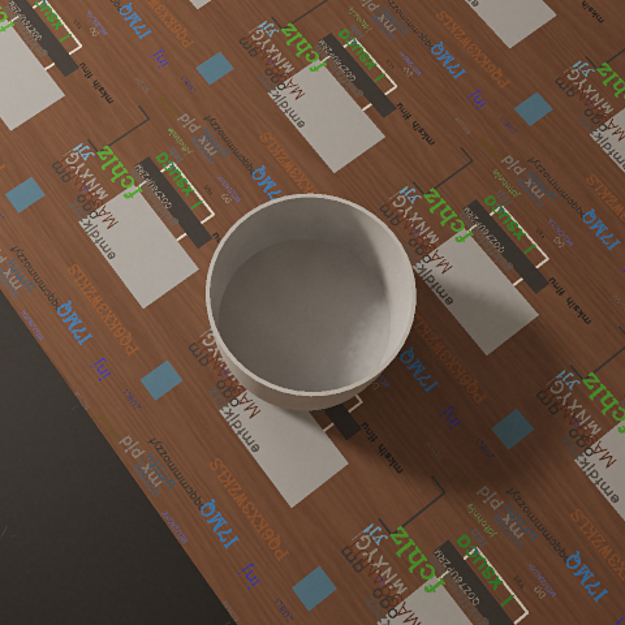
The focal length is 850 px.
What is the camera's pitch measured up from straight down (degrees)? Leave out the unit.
15
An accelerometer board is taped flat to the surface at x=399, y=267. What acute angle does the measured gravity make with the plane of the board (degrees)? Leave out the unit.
1
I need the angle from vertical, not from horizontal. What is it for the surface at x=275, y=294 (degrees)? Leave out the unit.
90
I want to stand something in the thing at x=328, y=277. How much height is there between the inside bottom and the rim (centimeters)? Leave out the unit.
7.0
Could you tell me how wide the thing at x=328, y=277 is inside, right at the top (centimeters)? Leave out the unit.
11.9
